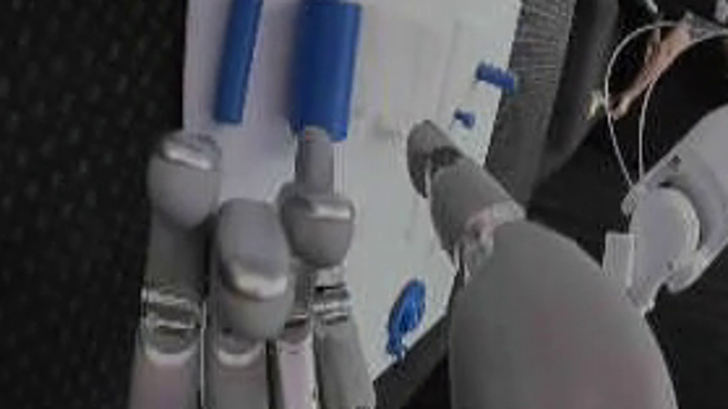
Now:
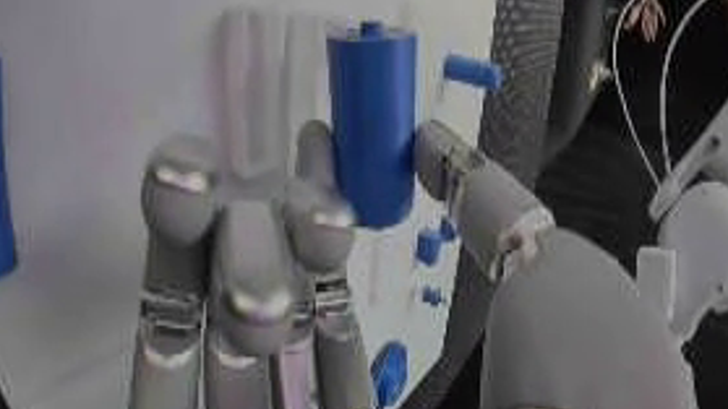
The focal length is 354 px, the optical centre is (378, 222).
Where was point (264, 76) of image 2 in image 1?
[376, 55]
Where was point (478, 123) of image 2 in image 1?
[492, 122]
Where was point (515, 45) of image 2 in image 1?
[525, 66]
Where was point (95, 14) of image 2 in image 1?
out of view
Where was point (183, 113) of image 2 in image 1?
hidden
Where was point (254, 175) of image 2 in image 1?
[360, 118]
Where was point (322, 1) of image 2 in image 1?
[411, 14]
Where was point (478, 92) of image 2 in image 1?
[495, 96]
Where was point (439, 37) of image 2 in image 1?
[474, 50]
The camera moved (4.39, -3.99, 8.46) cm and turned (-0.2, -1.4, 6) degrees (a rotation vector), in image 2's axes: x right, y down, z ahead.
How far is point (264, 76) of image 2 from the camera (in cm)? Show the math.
Match in image 1: (376, 55)
Lens distortion: too large to triangulate
Depth ≈ 14.4 cm
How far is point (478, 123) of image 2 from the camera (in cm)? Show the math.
Match in image 1: (492, 122)
Lens distortion: too large to triangulate
Depth ≈ 35.3 cm
